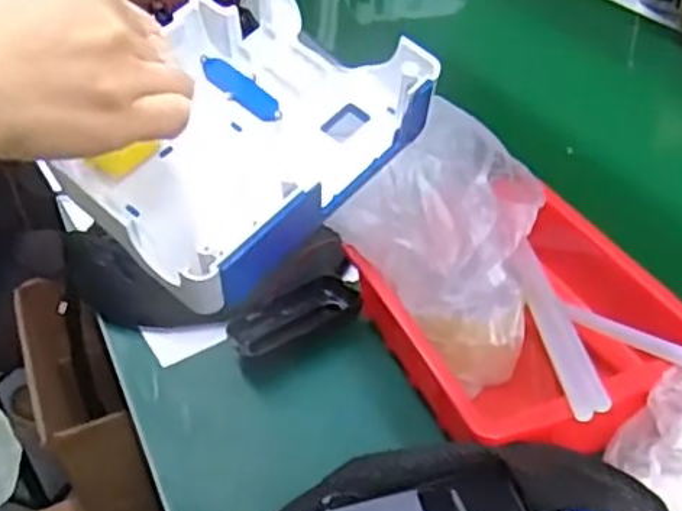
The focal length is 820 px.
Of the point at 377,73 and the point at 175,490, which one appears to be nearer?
the point at 377,73

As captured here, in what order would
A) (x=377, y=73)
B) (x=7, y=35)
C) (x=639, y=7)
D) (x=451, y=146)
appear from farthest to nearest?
(x=639, y=7) > (x=451, y=146) > (x=377, y=73) > (x=7, y=35)

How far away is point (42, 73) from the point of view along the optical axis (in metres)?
0.316

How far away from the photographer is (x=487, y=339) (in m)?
0.562

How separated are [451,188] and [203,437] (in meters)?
0.260

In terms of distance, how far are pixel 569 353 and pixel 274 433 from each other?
232 millimetres

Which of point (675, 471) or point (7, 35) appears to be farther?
point (675, 471)

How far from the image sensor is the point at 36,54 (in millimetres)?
313

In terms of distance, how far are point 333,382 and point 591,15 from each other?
2.719 feet

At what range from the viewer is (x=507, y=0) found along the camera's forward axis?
1293 millimetres

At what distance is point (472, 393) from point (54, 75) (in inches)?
15.33

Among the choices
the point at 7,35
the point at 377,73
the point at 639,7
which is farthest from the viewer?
the point at 639,7

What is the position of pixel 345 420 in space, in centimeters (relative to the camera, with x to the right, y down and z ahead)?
(0.4, 12.7, 62.3)

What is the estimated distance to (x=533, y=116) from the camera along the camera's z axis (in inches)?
50.77

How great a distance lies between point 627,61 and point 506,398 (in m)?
0.769

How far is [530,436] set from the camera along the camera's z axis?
19.66 inches

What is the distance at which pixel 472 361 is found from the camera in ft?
1.889

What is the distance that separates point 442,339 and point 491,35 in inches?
33.99

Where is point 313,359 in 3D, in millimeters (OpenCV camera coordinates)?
(-21, 86, 668)

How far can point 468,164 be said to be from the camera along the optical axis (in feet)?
1.815

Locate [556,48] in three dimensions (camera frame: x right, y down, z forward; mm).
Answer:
(331, -312, 1267)

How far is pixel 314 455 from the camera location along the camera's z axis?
0.603 metres

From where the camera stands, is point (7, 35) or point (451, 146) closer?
point (7, 35)
